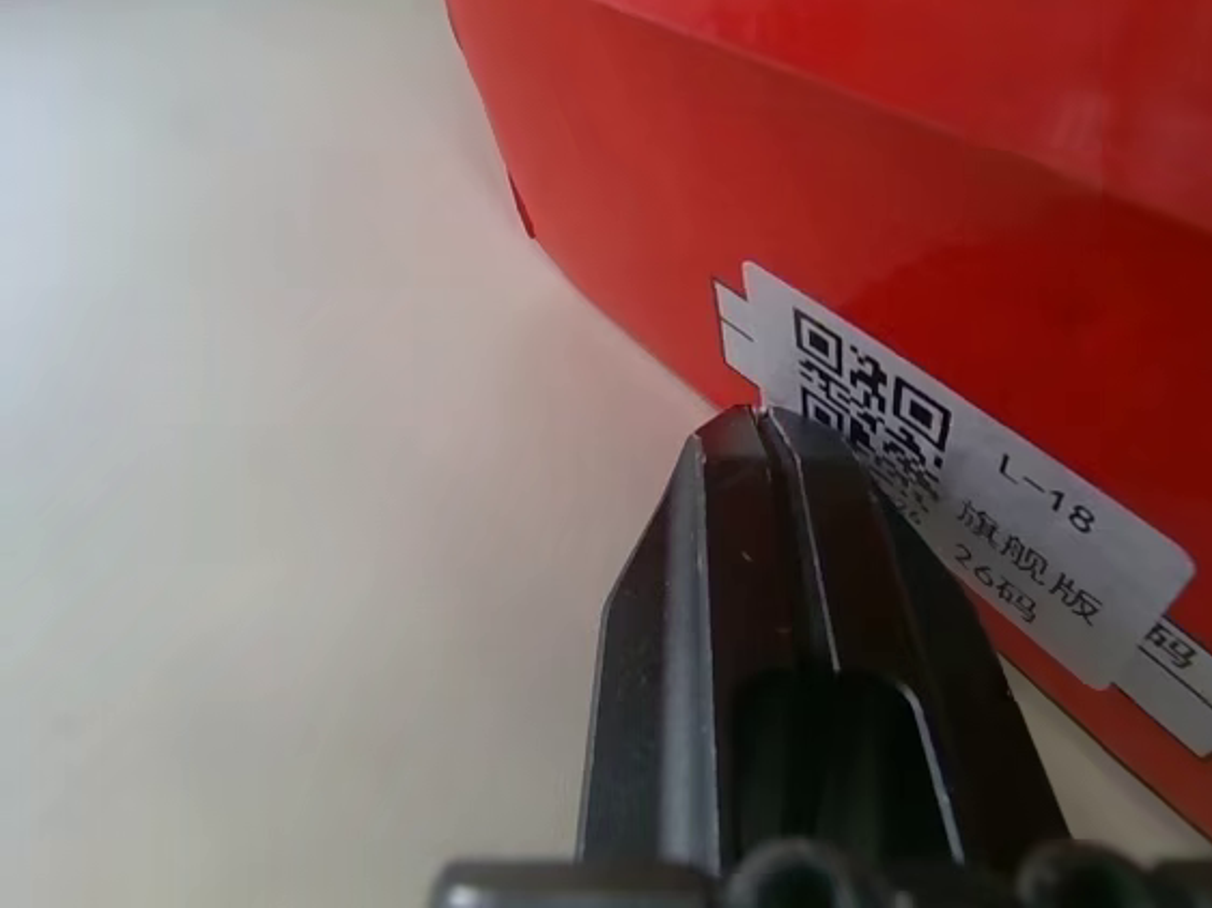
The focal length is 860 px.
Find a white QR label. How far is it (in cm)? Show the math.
Pixel: (1012, 523)
Opposite edges: (724, 323), (1152, 628)
Size in pixels = sqrt((1152 - 724)**2 + (628 - 323)**2) = 526 px
Actual size ~ 5.4 cm
Distance = focal length * actual size / size in pixels = 860 * 5.4 / 526 = 8.8 cm
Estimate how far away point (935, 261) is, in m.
0.068
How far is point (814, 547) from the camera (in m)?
0.071
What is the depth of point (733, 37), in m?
0.063
